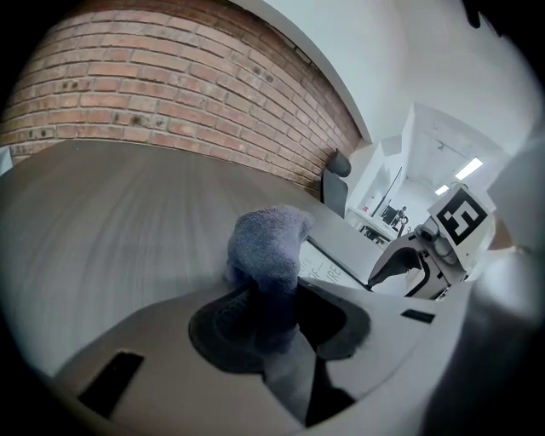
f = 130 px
Quick one: depth of the point at <308, 220>?
A) 104 millimetres
B) 201 millimetres
A
How far does the camera sit from the point at <310, 117>?
A) 450 millimetres
B) 657 millimetres
B
does the camera sit more than 40 millimetres from the cloth seen at <266, 247>
A) No
B) Yes
B
